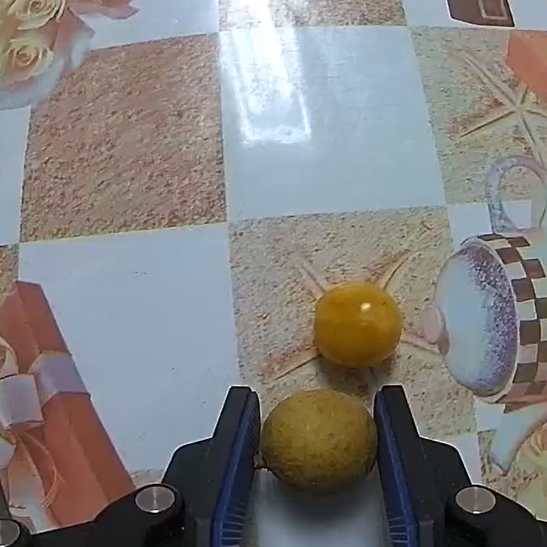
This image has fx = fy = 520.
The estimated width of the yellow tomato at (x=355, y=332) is 0.8 inches.
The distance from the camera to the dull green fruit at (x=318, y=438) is 4.1 inches.
